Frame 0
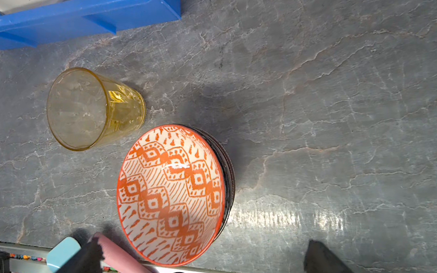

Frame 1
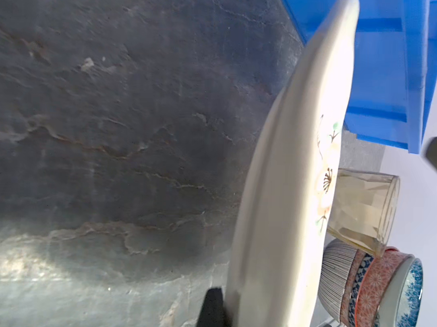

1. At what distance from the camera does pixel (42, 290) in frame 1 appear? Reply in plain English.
It's about 123 mm away.
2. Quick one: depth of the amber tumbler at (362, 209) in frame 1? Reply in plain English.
Somewhere near 259 mm.
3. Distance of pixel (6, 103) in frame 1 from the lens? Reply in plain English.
Its depth is about 98 mm.
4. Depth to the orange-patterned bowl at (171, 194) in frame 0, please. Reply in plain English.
Around 271 mm.
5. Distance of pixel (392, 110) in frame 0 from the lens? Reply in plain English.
About 258 mm.
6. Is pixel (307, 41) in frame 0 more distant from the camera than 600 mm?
Nope
